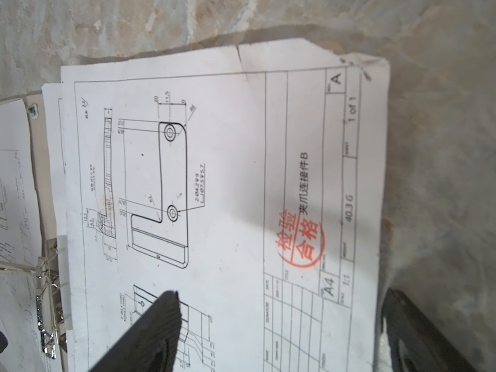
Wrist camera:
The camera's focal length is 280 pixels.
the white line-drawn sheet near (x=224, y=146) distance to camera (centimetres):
13
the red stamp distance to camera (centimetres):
11
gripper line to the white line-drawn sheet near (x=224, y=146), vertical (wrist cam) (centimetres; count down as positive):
-3
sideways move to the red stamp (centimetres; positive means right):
1
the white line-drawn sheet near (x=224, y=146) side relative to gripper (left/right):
left
